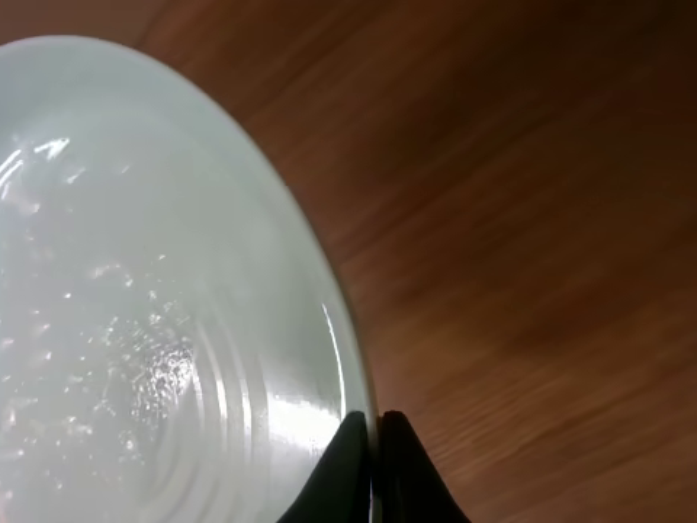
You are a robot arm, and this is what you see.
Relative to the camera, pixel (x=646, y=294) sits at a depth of 9.1 inches.
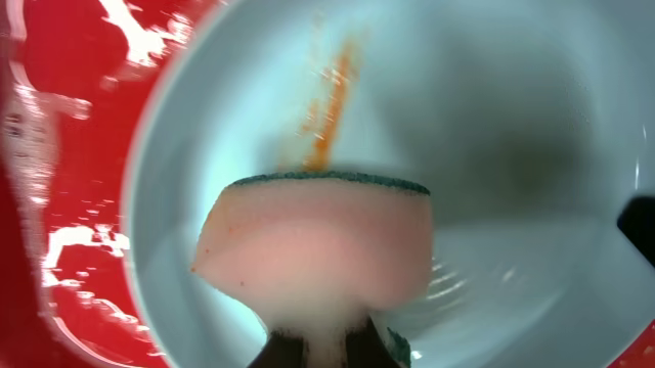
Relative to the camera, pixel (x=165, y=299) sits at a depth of 4.8 inches.
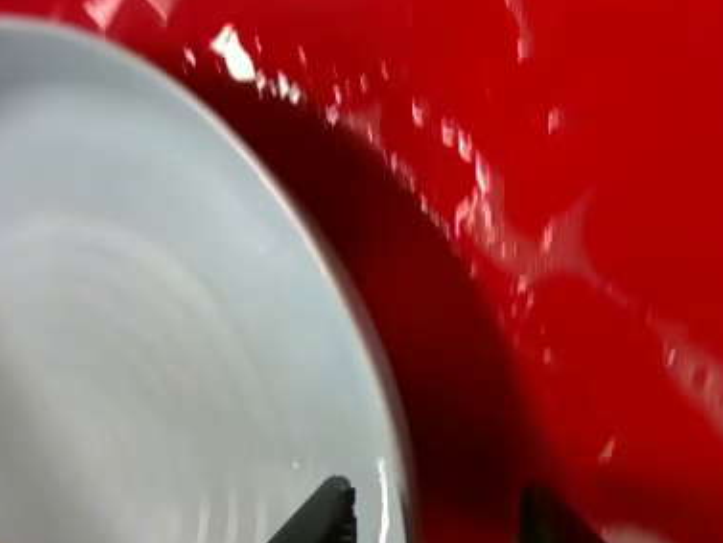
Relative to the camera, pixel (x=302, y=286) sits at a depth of 4.6 inches.
